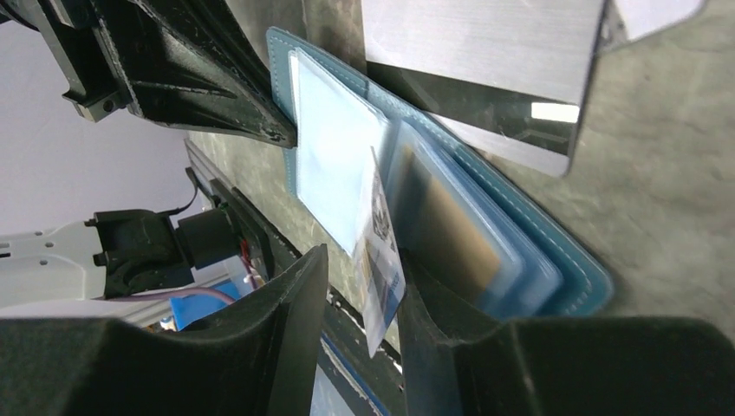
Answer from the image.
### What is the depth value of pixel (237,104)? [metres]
0.186 m

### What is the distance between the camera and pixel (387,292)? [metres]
0.133 m

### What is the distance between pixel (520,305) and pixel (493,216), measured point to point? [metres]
0.027 m

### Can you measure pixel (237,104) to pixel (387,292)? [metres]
0.121 m

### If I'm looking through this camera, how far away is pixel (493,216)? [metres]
0.108 m

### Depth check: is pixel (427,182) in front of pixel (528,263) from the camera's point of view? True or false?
False

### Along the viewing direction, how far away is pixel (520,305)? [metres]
0.109 m

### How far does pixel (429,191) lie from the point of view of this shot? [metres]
0.127 m

